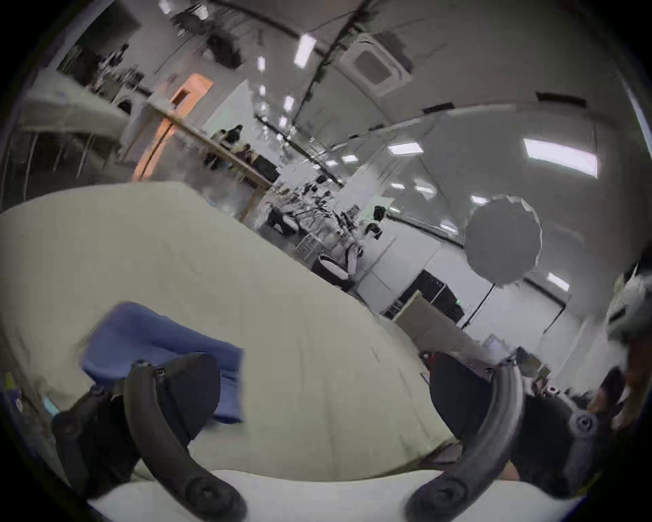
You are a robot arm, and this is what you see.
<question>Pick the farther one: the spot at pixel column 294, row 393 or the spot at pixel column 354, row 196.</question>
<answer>the spot at pixel column 354, row 196</answer>
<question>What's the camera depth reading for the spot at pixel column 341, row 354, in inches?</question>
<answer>26.1 inches</answer>
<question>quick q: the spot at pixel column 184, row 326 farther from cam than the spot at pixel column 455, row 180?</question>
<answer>no</answer>
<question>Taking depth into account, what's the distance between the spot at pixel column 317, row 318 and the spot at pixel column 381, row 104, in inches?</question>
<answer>261.4 inches</answer>
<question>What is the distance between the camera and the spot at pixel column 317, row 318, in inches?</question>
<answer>32.3 inches</answer>
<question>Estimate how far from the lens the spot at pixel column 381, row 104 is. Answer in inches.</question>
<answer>181.0 inches</answer>
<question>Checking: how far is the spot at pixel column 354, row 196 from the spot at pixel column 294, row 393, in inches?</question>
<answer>252.2 inches</answer>
